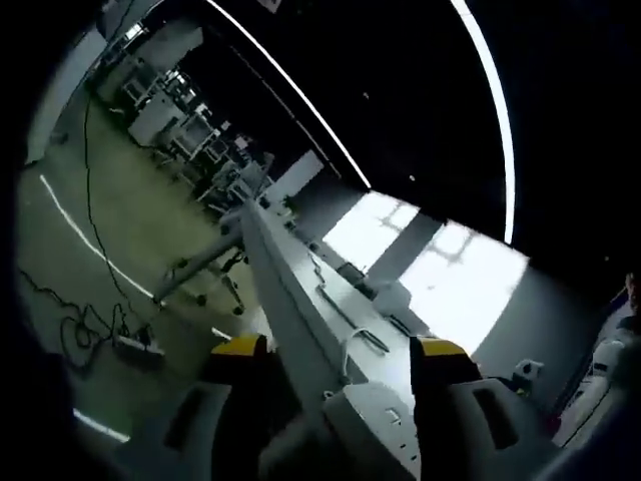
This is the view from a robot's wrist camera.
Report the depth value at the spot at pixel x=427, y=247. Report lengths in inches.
130.4 inches.
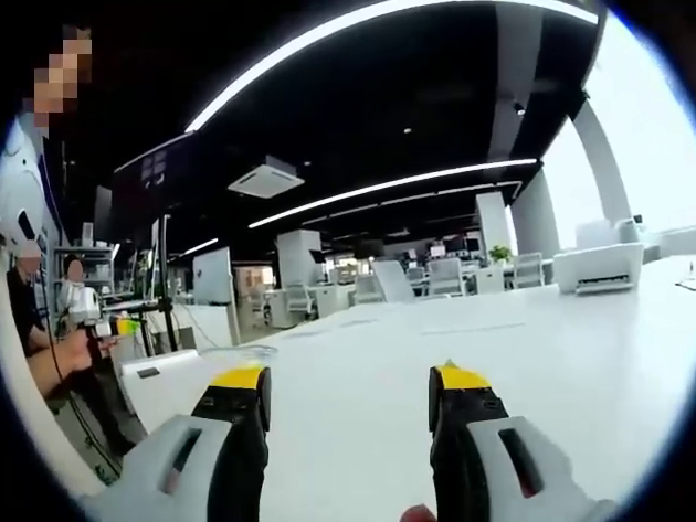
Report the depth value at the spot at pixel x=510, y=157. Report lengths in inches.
129.2 inches.
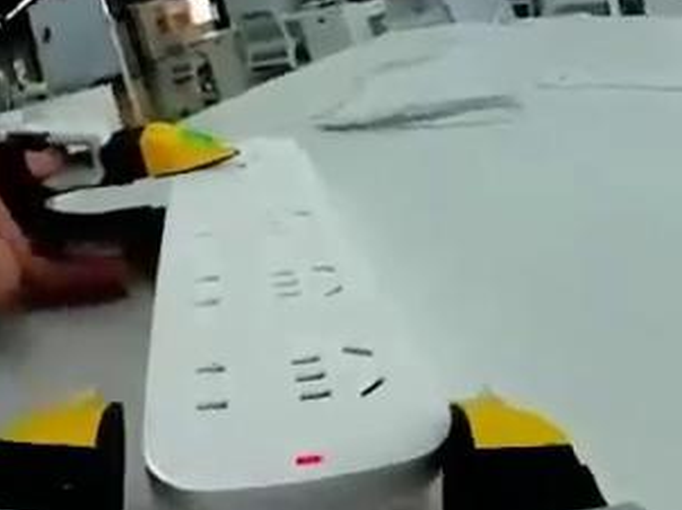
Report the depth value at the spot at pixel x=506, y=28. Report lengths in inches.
31.6 inches.
